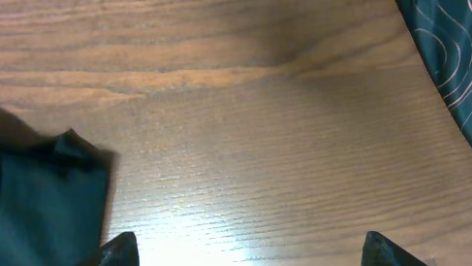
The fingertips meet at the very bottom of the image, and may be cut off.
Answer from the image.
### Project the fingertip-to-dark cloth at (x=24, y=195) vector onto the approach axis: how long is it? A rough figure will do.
It's 15cm.

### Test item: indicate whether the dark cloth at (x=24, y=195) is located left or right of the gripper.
Pretty sure it's left.

